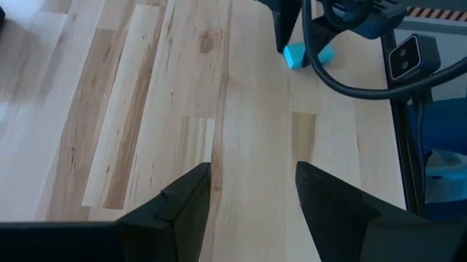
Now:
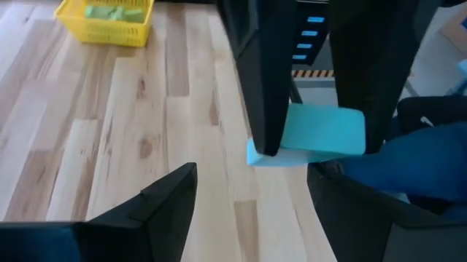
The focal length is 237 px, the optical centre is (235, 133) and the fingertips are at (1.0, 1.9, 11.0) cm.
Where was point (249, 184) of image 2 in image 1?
[311, 98]
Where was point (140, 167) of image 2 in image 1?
[200, 61]
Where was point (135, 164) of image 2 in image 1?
[195, 57]
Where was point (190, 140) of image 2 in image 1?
[253, 41]
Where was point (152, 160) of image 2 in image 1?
[212, 56]
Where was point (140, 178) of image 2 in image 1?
[200, 72]
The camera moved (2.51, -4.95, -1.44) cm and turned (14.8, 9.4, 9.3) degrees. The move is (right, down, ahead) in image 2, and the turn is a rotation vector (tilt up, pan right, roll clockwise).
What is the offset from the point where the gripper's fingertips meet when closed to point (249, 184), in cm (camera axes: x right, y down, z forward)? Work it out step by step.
Same point in image 1: (311, 98)
Lens distortion: small
With the camera's turn undone = (311, 98) rotated by (-14.8, -9.4, -9.3) degrees = (268, 151)
Shift in y = 151 - 184 = -33 px
Pixels from centre = 151 - 133 = 18 px
Depth = (focal length * move down - pixels from centre * move ahead) / shift = (237 * (-4.95) - 18 * (-1.44)) / (-33) = (-1173.15 - (-25.92)) / (-33) = -1147.23 / (-33) = 34.8 cm
Right of the camera = (x - centre x) * depth / focal length = (249 - 235) * 34.8 / 237 = 2.1 cm
Down from the camera = (y - centre y) * depth / focal length = (184 - 133) * 34.8 / 237 = 7.5 cm
Offset = (right, down, depth) - fingertips = (2.1, 7.5, 34.8) - (1.0, 1.9, 11.0) = (1.1, 5.6, 23.8) cm
Between the fingers? no
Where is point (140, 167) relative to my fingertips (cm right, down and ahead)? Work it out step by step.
Same point in image 1: (200, 61)
Lens distortion: small
With the camera's turn undone = (200, 61) rotated by (-14.8, -9.4, -9.3) degrees = (155, 132)
Shift in y = 132 - 167 = -35 px
Pixels from centre = 132 - 133 = -1 px
Depth = (focal length * move down - pixels from centre * move ahead) / shift = (237 * (-4.95) - (-1) * (-1.44)) / (-35) = (-1173.15 - 1.44) / (-35) = -1174.59 / (-35) = 33.6 cm
Right of the camera = (x - centre x) * depth / focal length = (140 - 235) * 33.6 / 237 = -13.5 cm
Down from the camera = (y - centre y) * depth / focal length = (167 - 133) * 33.6 / 237 = 4.8 cm
Offset = (right, down, depth) - fingertips = (-13.5, 4.8, 33.6) - (1.0, 1.9, 11.0) = (-14.5, 2.9, 22.6) cm
Between the fingers? no
